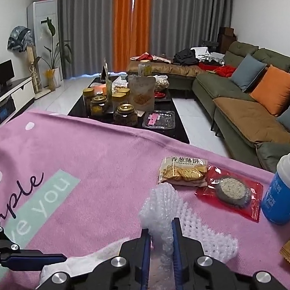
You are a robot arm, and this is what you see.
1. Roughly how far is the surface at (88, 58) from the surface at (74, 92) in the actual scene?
103.4 cm
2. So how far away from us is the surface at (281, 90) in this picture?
122.1 cm
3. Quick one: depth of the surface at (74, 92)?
271.7 cm
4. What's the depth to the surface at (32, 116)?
38.9 cm
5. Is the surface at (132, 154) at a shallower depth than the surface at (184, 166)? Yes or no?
no
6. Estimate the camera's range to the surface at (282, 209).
15.8 cm
